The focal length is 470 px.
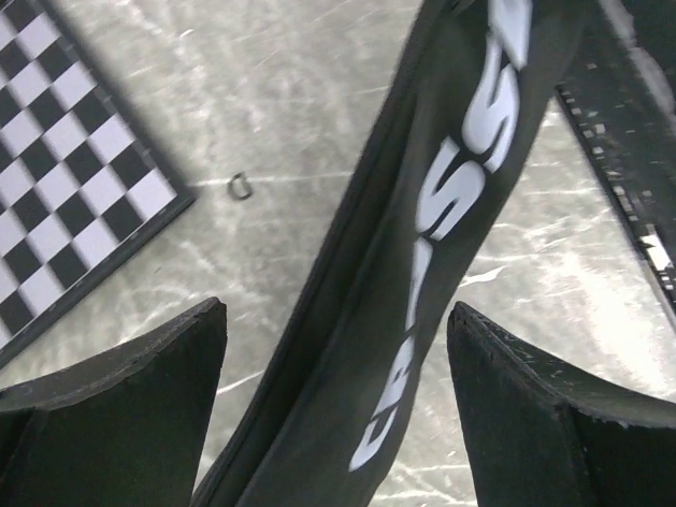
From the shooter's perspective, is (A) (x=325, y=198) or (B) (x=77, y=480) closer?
(B) (x=77, y=480)

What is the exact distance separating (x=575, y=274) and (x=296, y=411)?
31.0 centimetres

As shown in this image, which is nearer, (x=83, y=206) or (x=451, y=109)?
(x=451, y=109)

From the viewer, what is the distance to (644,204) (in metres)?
0.370

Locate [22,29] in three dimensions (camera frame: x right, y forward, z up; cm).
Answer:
(-32.4, 48.5, 23.0)

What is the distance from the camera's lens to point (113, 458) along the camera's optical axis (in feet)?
0.265

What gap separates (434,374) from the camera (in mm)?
392

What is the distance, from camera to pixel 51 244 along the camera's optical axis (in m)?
0.453

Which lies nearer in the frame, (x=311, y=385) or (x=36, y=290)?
(x=311, y=385)

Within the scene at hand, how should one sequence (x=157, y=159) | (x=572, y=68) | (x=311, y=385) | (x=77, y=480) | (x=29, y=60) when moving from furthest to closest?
(x=29, y=60), (x=157, y=159), (x=572, y=68), (x=311, y=385), (x=77, y=480)

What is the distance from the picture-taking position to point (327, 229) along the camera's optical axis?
1.385ft

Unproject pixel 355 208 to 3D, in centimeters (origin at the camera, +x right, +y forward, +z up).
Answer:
(0.5, 14.3, 1.4)

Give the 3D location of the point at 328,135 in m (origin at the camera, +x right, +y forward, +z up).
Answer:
(-0.009, 0.430, 0.109)

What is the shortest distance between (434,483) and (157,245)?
1.092 feet

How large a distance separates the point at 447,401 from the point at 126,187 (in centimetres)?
35.1

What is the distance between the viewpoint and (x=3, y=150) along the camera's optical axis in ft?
1.555

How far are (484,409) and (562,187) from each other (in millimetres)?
336

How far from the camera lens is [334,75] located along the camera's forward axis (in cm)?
43.4

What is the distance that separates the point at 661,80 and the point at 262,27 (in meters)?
0.360

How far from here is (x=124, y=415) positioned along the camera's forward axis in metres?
0.084

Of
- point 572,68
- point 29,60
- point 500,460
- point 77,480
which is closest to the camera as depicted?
point 77,480

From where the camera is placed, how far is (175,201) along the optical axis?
432 mm
